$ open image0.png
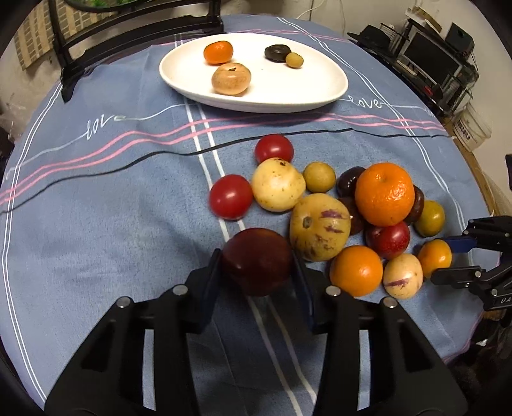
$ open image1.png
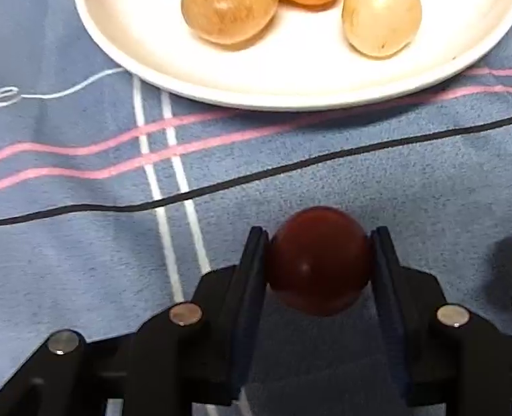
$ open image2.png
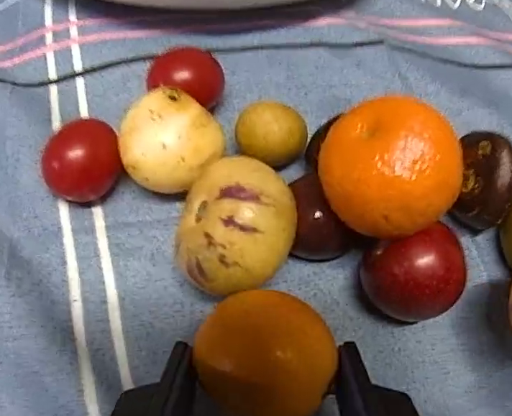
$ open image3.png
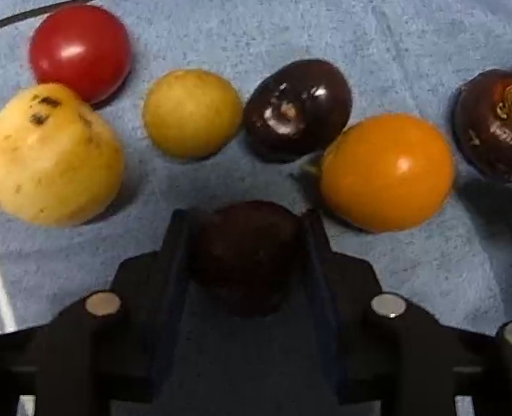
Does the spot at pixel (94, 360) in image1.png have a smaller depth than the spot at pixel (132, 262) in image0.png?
yes

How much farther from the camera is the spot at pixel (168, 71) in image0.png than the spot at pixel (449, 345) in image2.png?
3.3 cm

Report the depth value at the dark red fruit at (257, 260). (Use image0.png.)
9.6 cm

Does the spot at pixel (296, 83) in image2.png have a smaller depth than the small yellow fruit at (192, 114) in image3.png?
no

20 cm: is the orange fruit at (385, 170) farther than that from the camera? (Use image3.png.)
no

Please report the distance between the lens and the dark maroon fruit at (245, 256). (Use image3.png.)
10.8 cm

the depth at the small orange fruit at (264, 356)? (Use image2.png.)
10.0 cm

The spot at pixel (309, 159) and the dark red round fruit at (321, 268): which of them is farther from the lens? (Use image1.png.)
the spot at pixel (309, 159)

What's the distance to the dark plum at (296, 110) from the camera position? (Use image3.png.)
11.8 cm

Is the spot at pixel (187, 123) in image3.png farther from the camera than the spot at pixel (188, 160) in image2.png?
no

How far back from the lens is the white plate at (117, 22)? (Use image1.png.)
18.0 cm

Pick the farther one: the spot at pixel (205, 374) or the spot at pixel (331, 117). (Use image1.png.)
the spot at pixel (331, 117)

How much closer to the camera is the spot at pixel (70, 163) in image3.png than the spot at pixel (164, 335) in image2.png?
4.4 cm

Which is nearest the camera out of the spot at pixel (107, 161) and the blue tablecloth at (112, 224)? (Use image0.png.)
the blue tablecloth at (112, 224)

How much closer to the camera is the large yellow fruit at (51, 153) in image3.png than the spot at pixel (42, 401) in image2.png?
2.6 cm

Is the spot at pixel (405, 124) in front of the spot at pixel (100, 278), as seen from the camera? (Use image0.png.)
no

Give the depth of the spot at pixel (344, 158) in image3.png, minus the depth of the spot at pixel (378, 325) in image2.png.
-3.7 cm

